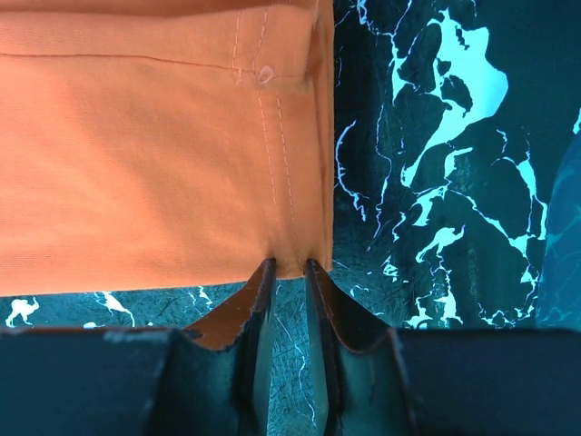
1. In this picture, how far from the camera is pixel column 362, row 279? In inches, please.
6.2
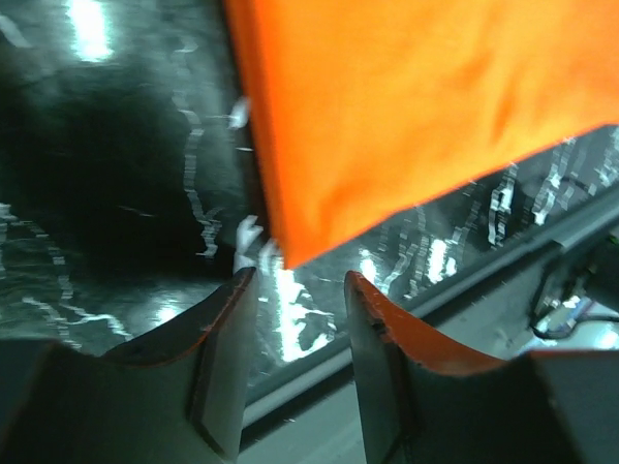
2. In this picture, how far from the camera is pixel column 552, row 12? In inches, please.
6.6
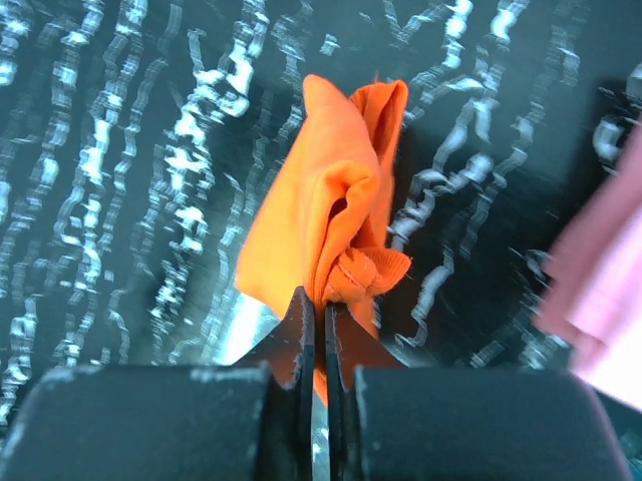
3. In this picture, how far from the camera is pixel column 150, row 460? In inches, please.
1.2
